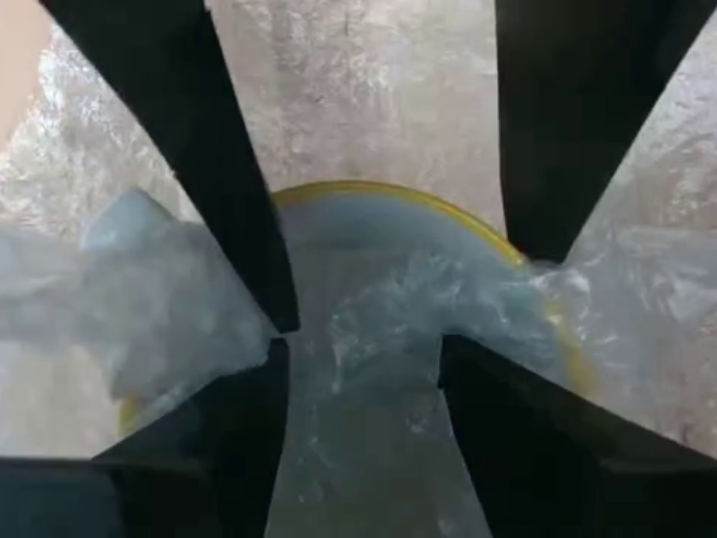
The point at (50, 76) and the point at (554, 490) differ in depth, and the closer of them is the point at (554, 490).
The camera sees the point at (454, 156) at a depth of 20.4 centimeters.
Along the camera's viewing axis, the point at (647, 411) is 19.8 centimeters out.
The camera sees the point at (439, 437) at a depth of 10.6 centimeters.
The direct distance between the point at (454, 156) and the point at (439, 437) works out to 13.0 centimeters.
